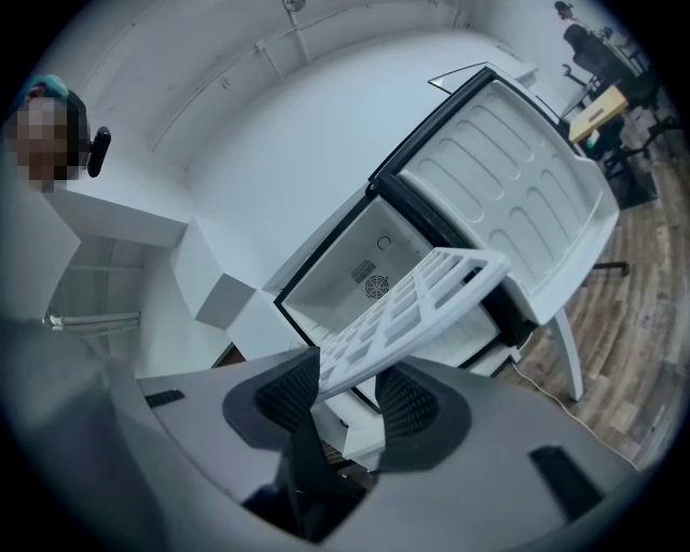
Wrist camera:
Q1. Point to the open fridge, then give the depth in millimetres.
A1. column 356, row 284, 569 millimetres

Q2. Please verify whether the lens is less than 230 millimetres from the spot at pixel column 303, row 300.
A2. nope

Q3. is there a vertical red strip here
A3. nope

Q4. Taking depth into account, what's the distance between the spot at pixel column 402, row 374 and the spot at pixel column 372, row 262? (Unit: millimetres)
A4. ~480 millimetres

